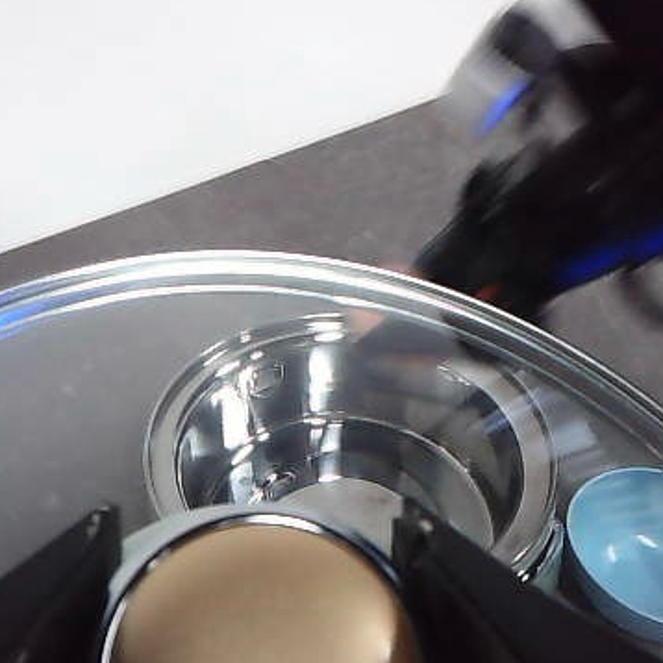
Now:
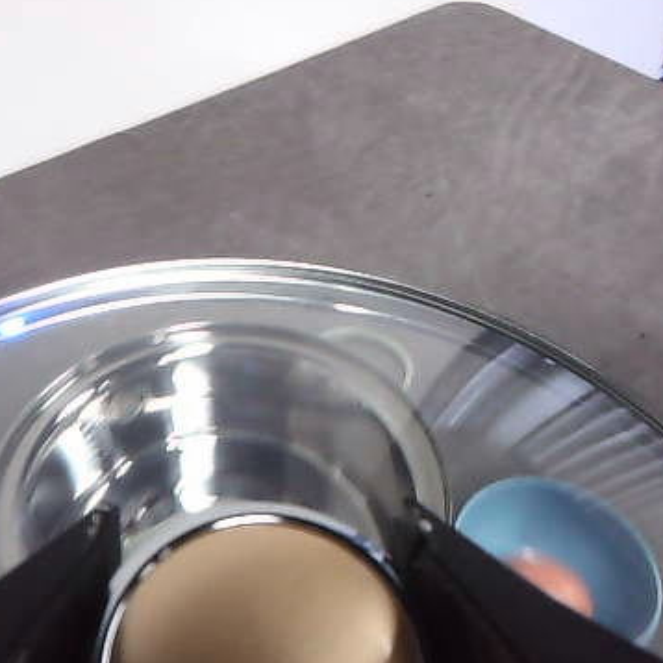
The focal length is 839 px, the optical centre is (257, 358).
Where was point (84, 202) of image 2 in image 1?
[231, 220]
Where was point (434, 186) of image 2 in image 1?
hidden
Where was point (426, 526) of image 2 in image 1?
on the gripper
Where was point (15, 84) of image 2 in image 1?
[178, 114]
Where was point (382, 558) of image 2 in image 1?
on the gripper
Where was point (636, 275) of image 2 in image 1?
out of view
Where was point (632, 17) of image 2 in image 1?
out of view
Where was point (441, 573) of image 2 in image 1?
on the gripper
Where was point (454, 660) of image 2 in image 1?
on the gripper
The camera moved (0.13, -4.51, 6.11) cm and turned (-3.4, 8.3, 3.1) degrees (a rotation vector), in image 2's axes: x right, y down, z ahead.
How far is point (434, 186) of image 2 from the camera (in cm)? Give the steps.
In image 1: hidden, so can't triangulate
Depth ≈ 84.0 cm
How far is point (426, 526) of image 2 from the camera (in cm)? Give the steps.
In image 1: it moves with the camera, so can't triangulate
Depth ≈ 11.8 cm
